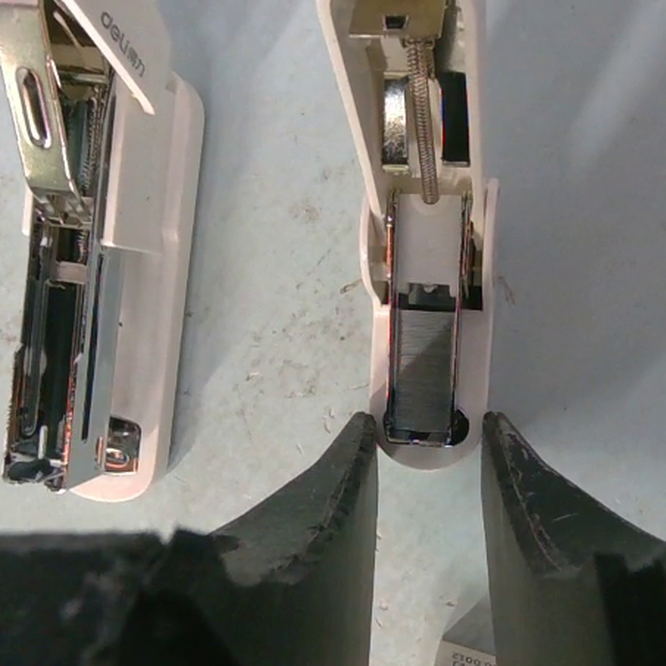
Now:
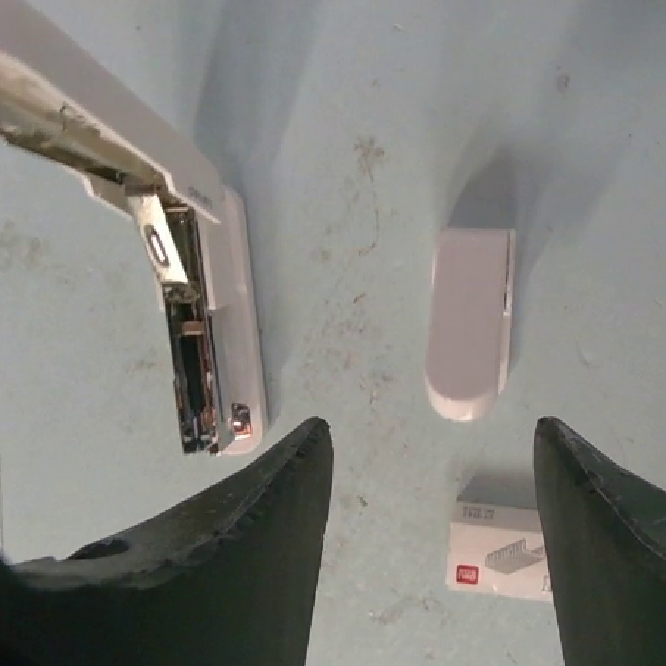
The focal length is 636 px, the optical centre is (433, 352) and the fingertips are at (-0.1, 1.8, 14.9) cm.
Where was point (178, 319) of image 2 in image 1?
[52, 256]
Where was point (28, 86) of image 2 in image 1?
out of view
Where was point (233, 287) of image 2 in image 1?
[156, 229]
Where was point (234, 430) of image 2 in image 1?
[105, 459]
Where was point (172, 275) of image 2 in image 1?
[49, 171]
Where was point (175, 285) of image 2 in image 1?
[55, 195]
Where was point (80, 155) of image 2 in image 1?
out of view
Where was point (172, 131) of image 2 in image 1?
out of view
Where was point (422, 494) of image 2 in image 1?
[389, 619]
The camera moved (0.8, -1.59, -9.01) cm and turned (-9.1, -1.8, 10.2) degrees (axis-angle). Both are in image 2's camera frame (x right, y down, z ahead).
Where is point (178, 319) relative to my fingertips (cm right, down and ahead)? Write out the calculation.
Same point in image 1: (52, 256)
Lens distortion: small
Without the rotation = (52, 256) rotated by (9.1, 1.8, -10.2) degrees = (48, 222)
Disparity in x = 48 - 178 = -130 px
Pixels from centre = 48 - 433 = -385 px
Depth = (focal length * move right - pixels from centre * move ahead) / disparity = (636 * 0.8 - (-385) * (-9.01)) / (-130) = (508.8 - 3468.85) / (-130) = -2960.05 / (-130) = 22.8 cm
Right of the camera = (x - centre x) * depth / focal length = (178 - 433) * 22.8 / 636 = -9.1 cm
Down from the camera = (y - centre y) * depth / focal length = (319 - 352) * 22.8 / 636 = -1.2 cm
From the fingertips = (right, down, depth) - fingertips = (-9.1, -1.2, 22.8) - (-0.1, 1.8, 14.9) = (-9.0, -3.0, 7.9) cm
Would closing now pinch that exact spot? no
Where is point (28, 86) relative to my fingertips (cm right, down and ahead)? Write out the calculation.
Same point in image 1: out of view, so can't triangulate
Depth ≈ 13.4 cm
Right of the camera ≈ -8.7 cm
Down from the camera ≈ -5.7 cm
From the fingertips = (right, down, depth) - fingertips = (-8.7, -5.7, 13.4) - (-0.1, 1.8, 14.9) = (-8.6, -7.5, -1.5) cm
Would closing now pinch that exact spot? no
